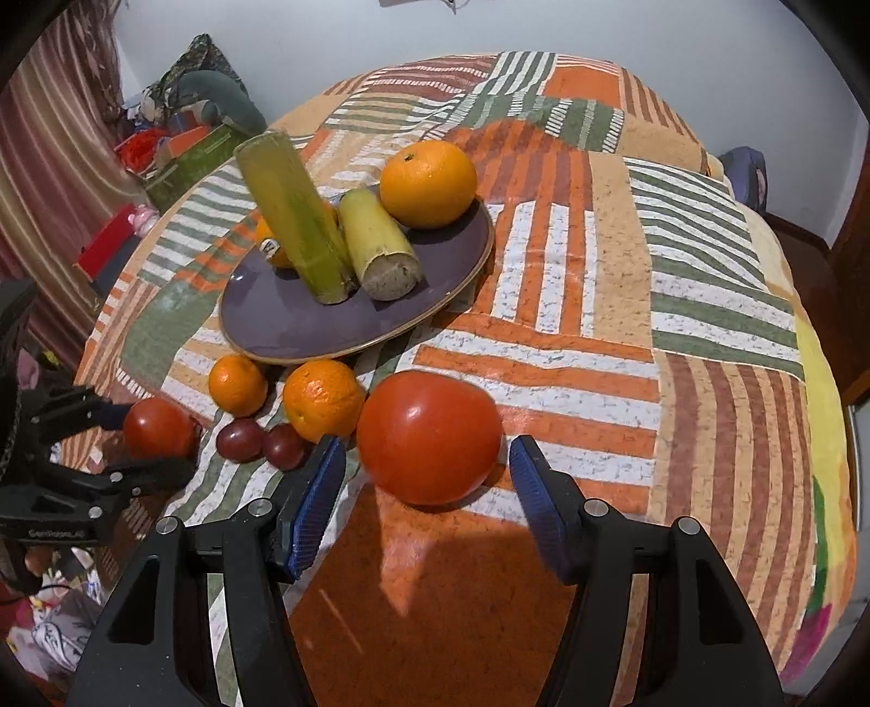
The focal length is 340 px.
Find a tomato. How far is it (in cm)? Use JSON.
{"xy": [427, 430], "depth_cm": 10.2}
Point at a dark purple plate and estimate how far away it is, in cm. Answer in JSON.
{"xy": [270, 317], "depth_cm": 20.1}
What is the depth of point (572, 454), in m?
0.12
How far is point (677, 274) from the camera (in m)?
0.15
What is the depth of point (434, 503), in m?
0.11
